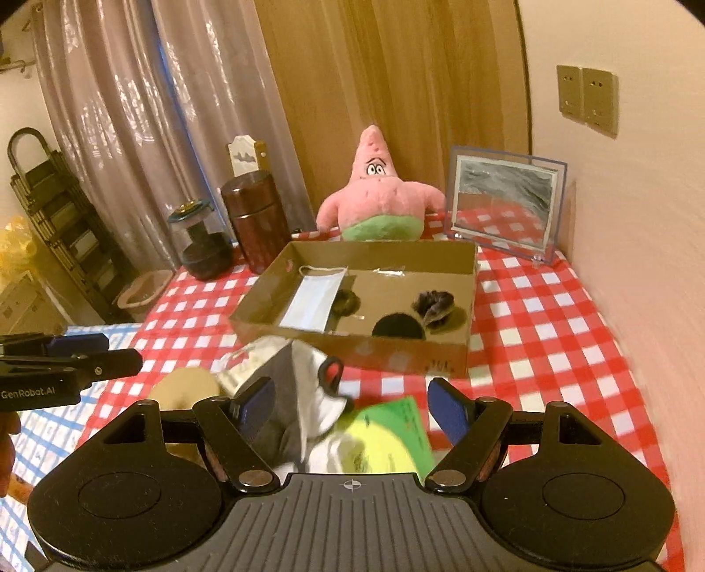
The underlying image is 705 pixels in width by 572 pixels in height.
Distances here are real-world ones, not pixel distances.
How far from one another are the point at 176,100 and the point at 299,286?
1.442m

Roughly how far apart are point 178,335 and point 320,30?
0.644 meters

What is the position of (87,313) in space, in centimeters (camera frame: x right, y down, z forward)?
(-171.8, 5.7, 162.3)

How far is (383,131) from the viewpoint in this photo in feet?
1.947

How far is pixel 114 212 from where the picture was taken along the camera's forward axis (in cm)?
170.4

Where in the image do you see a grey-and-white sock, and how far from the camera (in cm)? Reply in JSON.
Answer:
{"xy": [309, 396], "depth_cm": 27.3}

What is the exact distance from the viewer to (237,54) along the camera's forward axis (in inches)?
43.80

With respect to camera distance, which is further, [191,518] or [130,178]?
[130,178]

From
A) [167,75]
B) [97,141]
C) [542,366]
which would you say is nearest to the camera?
[542,366]

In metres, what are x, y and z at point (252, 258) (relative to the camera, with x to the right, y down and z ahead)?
(-0.201, -0.094, 0.642)

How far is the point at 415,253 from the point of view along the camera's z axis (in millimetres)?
526

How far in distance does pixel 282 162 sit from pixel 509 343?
140.8 cm

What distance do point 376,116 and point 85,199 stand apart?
2222 mm

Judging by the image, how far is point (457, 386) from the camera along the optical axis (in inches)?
14.55

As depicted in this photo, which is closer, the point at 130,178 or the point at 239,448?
the point at 239,448

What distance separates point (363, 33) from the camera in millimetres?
459

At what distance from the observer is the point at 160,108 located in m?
1.226

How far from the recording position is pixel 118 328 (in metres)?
1.133
